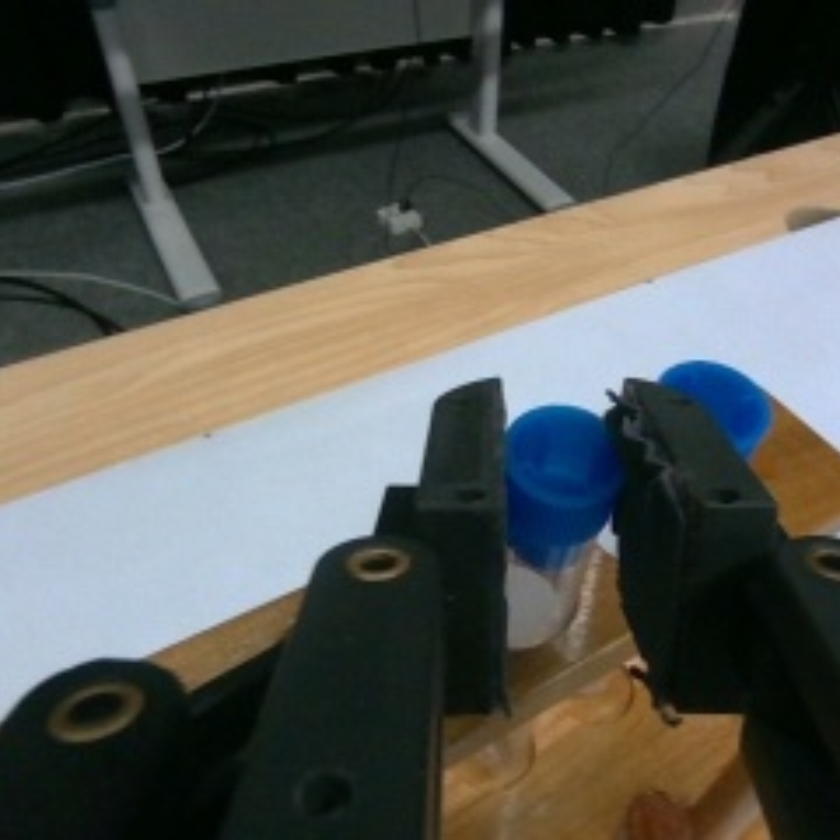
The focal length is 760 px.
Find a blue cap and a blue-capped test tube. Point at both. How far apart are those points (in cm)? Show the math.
Blue cap: pixel (729, 393), depth ≈ 9.1 cm
Blue-capped test tube: pixel (565, 474), depth ≈ 8.9 cm
Gap across the image ≈ 2.2 cm
Depth gap = 9.1 − 8.9 = 0.2 cm
Total distance = √(gap across the image² + depth gap²) = √(2.2² + 0.2²) = 2.2 cm
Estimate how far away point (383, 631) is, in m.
0.061
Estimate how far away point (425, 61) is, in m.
2.045
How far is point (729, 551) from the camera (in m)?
0.073
